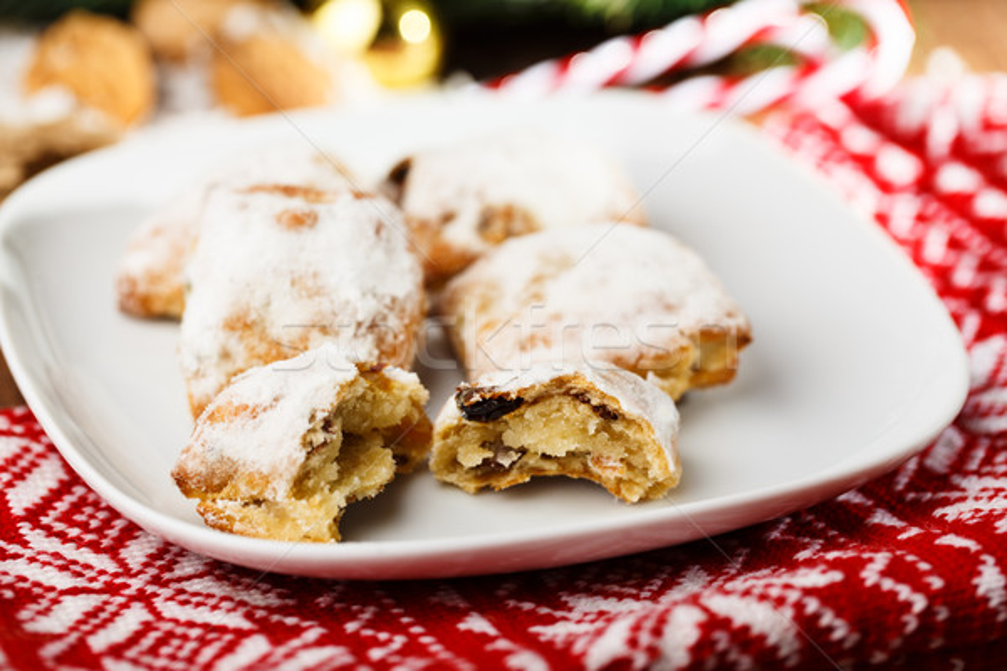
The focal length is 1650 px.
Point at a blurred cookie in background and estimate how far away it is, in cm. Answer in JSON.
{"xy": [96, 66], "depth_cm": 53.0}
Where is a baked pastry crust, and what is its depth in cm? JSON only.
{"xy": [598, 306], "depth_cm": 37.7}
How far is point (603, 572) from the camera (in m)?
0.34
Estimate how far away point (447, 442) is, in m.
0.35
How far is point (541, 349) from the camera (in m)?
0.37
